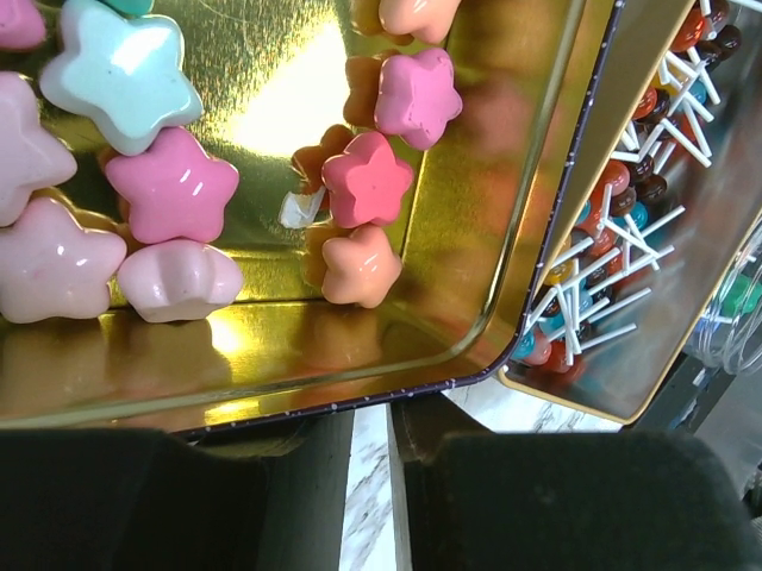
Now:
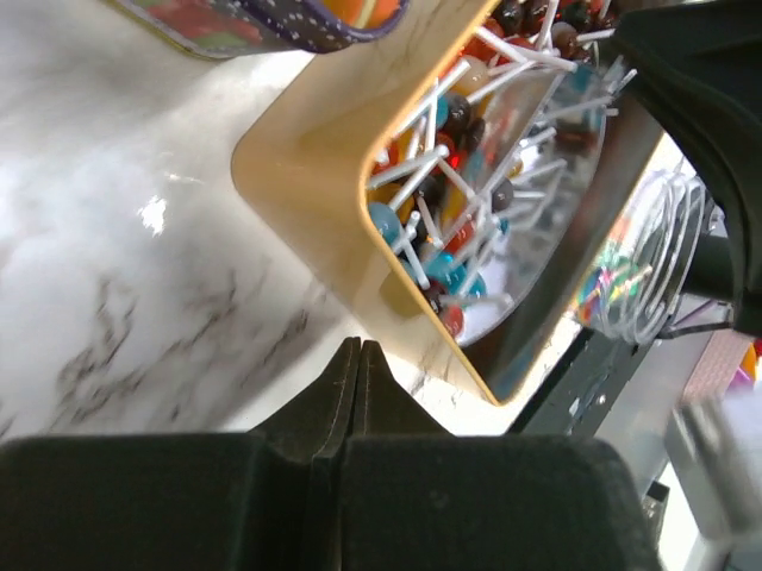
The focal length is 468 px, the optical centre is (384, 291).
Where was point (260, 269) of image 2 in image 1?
hidden
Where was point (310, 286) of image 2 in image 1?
hidden
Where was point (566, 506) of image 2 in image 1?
on the gripper
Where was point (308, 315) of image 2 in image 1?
hidden
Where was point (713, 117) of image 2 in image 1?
out of view
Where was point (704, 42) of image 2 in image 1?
out of view
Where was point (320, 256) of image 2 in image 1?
hidden
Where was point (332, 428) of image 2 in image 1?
on the gripper
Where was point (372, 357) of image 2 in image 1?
on the gripper
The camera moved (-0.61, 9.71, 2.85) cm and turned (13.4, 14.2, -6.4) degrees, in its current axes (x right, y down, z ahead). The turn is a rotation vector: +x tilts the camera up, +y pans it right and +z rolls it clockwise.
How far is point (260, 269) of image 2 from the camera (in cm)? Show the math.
Same point in image 1: hidden, so can't triangulate
Depth ≈ 13.6 cm
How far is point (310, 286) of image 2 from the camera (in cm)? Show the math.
Same point in image 1: hidden, so can't triangulate
Depth ≈ 15.1 cm
